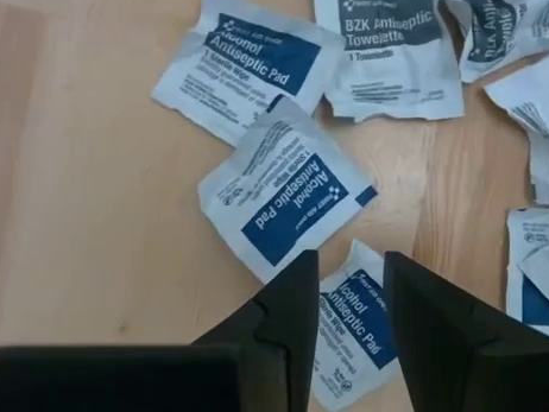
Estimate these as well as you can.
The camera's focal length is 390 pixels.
(1) Is the sachets at [285, 198] positioned less than 2 centimeters from the arm's fingertips?
Solution: Nope.
